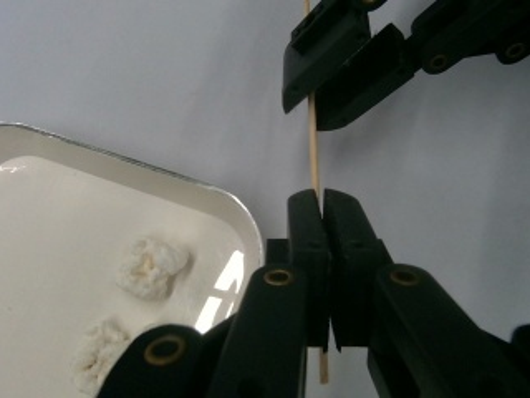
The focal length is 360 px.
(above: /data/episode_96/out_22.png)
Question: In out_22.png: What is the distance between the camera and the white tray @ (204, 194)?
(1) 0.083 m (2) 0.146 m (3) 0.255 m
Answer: 2

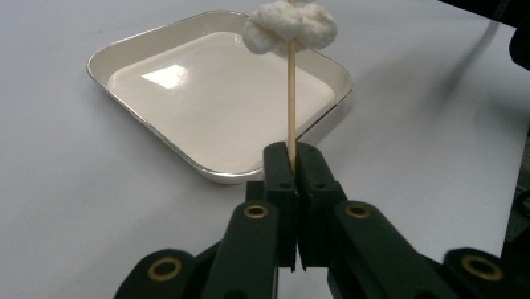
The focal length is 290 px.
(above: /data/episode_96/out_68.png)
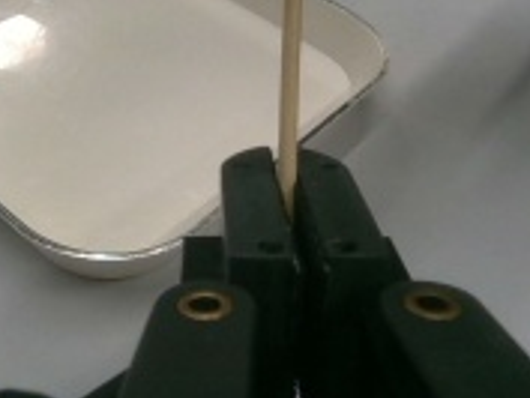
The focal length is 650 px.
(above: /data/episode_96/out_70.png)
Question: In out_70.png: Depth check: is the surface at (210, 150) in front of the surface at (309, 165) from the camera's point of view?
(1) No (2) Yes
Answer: 1

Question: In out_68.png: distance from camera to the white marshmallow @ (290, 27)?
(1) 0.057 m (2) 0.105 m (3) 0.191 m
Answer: 2

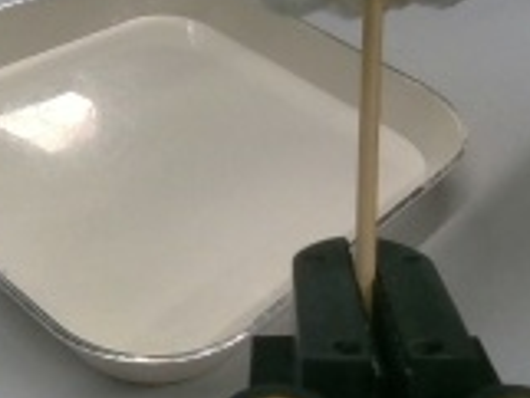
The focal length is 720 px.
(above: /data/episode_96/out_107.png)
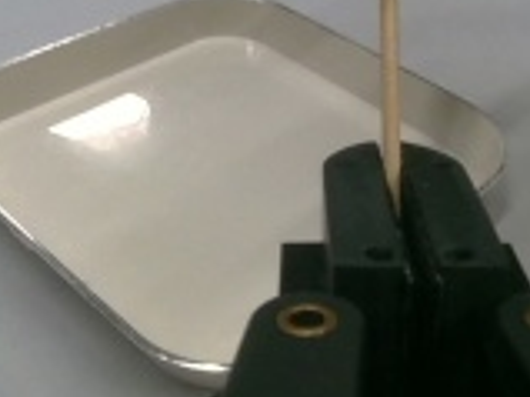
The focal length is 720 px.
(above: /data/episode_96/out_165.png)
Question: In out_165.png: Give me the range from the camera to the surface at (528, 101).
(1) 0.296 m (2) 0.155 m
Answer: 1

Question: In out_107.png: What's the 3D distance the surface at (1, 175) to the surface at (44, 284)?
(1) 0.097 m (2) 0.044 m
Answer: 2

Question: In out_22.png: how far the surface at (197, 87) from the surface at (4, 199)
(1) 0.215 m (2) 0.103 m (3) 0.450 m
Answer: 2

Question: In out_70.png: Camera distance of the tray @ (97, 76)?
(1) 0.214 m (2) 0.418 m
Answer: 1

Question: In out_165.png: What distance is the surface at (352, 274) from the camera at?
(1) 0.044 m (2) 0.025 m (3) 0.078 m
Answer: 3

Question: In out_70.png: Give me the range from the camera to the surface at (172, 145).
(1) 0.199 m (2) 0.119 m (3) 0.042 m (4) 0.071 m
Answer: 1

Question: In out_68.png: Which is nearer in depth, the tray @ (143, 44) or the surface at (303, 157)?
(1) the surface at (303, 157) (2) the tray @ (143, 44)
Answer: 1

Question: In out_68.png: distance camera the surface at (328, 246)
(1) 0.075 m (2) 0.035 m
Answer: 1

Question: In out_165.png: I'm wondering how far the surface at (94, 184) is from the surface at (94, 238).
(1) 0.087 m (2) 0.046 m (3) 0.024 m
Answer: 3

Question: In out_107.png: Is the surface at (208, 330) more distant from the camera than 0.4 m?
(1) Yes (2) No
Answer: 2

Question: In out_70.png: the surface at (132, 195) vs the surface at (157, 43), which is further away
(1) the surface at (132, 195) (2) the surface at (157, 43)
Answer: 2

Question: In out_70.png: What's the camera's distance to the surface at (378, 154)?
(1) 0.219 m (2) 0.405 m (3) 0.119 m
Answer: 1

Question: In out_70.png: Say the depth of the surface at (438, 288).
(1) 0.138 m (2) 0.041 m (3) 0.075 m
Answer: 3

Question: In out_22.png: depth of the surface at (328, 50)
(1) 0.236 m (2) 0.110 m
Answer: 2

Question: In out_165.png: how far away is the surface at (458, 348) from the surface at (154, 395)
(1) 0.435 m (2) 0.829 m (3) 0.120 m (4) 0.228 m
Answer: 3

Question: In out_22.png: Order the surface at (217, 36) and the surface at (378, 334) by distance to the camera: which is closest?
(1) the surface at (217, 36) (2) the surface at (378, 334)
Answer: 2

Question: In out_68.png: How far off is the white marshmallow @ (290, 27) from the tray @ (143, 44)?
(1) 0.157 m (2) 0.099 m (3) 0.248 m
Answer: 1

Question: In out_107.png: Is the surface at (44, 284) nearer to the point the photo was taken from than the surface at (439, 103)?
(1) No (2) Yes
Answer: 2

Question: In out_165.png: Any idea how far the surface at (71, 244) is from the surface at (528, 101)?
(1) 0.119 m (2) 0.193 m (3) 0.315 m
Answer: 2

